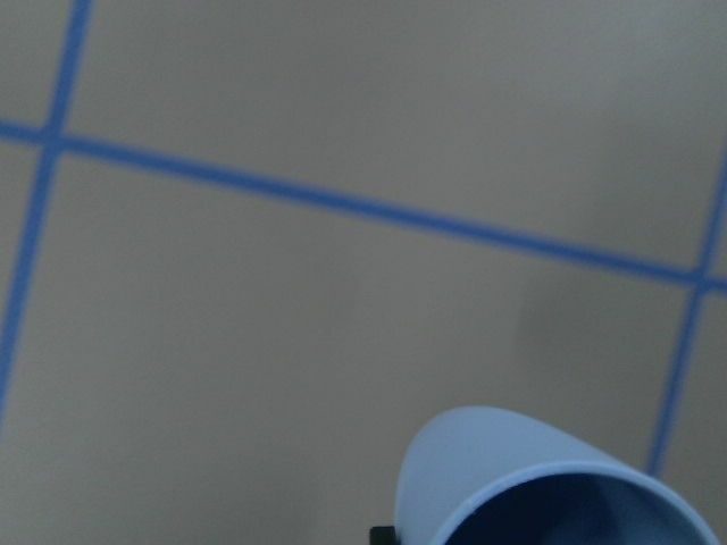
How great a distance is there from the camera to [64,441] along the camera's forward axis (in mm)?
308

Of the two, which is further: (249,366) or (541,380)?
(541,380)

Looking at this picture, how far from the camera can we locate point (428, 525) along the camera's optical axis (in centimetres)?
15.9

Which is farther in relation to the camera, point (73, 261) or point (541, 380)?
point (541, 380)

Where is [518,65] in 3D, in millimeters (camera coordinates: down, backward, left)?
(-129, -323, -94)

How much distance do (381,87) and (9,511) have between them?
0.331 meters

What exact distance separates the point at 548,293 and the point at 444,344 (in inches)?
2.90

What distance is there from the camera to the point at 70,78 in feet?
0.967

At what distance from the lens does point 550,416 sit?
34.1 centimetres

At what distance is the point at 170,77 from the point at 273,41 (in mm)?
62

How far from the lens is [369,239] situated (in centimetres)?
31.9

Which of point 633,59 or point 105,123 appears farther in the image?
point 633,59

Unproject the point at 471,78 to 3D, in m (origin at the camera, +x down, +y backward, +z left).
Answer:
(-0.119, -0.320, -0.065)

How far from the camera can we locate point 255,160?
0.309m

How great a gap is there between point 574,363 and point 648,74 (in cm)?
18.9

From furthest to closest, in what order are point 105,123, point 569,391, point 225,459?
point 569,391 → point 225,459 → point 105,123

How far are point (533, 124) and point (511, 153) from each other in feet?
0.074

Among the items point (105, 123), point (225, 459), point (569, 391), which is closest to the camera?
point (105, 123)

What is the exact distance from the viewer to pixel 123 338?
30.7 centimetres

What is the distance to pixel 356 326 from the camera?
12.68 inches

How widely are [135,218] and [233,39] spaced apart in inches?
4.62

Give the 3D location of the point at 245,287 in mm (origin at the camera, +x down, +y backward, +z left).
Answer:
(7, -313, 70)

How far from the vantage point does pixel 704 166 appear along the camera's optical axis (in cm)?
34.1
